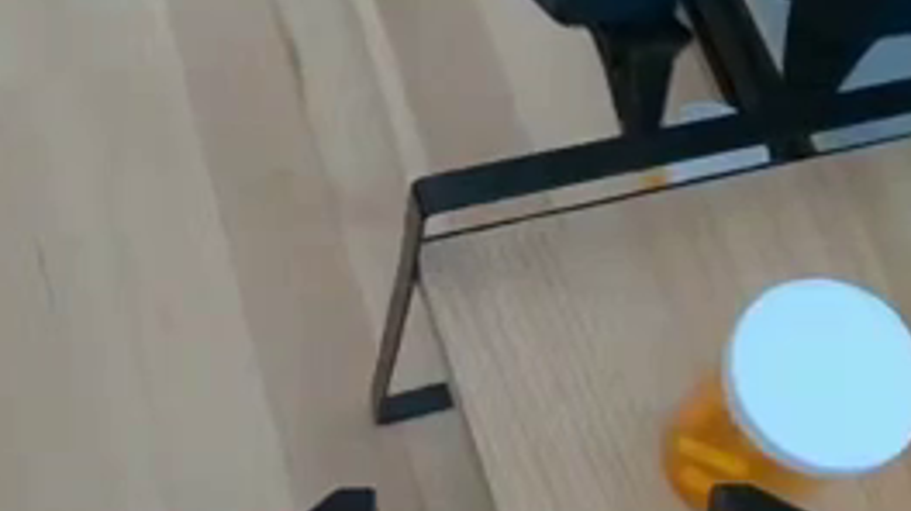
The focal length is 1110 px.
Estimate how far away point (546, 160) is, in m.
0.301
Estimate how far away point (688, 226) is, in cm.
32.7
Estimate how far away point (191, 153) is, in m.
0.480
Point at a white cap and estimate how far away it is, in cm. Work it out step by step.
Pixel: (823, 367)
Endpoints: (752, 303), (898, 450)
Span in the image = √((898 - 752)² + (450 - 303)²) = 207 px
Real span ≈ 4.5 cm
Distance = focal length × real span / span in the image = 1110 × 4.5 / 207 = 24.1 cm
